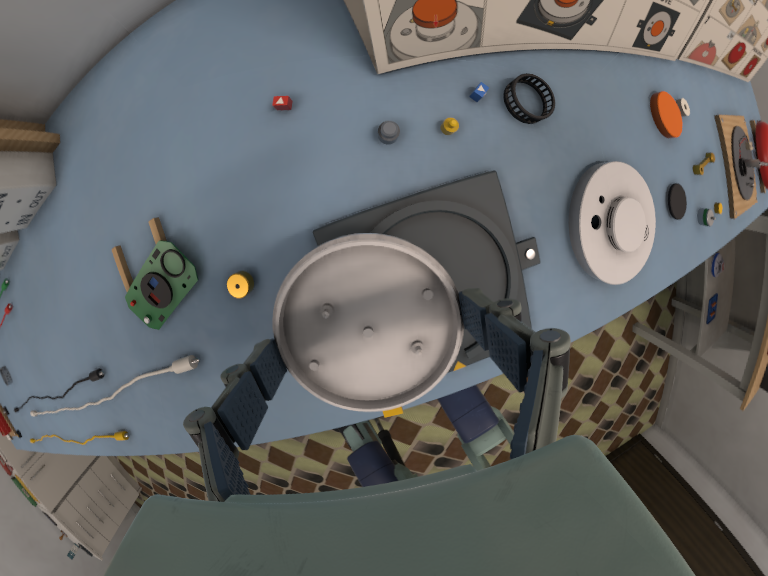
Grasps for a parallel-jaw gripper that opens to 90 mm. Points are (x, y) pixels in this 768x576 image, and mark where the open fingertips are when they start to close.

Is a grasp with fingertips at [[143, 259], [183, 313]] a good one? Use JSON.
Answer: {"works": true}

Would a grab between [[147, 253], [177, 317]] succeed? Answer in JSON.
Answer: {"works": true}

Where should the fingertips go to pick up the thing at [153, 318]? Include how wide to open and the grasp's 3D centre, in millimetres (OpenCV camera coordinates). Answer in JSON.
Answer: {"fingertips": [[141, 259], [183, 316]], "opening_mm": 71, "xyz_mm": [-208, 0, 222]}

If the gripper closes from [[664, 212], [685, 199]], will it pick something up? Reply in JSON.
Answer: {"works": true}

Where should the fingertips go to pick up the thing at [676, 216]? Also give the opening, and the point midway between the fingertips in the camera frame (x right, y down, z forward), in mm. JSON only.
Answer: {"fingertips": [[673, 174], [674, 227]], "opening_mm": 65, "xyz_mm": [350, -105, 223]}

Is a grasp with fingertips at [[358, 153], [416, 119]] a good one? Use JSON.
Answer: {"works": true}

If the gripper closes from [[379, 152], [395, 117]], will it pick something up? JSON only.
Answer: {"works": true}

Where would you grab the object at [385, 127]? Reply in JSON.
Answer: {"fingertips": [[364, 129], [411, 140]]}

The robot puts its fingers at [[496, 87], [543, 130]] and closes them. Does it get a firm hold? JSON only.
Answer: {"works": true}

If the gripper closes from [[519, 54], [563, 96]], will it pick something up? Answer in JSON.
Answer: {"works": false, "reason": "misses"}

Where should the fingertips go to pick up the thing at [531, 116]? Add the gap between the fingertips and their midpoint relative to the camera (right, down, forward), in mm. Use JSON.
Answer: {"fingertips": [[504, 71], [547, 131]], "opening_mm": 63, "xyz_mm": [120, -158, 195]}

